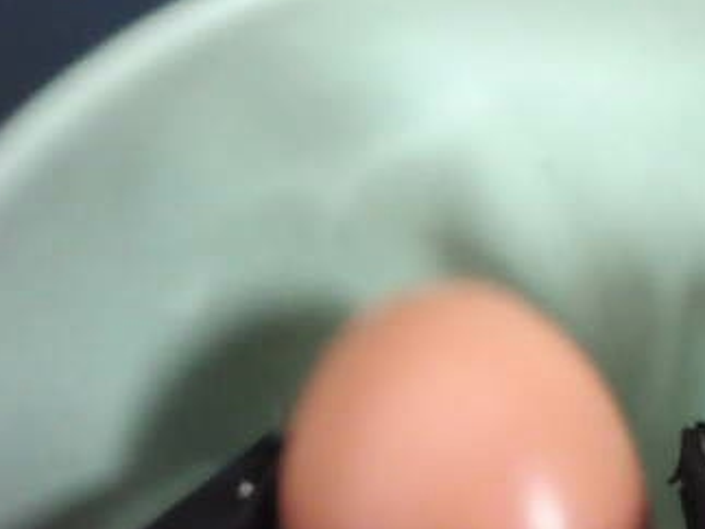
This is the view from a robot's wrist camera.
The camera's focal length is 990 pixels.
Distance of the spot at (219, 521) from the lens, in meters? 0.104
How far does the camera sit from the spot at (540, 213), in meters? 0.141
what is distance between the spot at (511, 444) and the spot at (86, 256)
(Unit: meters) 0.051
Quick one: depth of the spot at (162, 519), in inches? 4.2
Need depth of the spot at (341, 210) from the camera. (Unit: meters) 0.138
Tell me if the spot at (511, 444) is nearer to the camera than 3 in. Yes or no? No
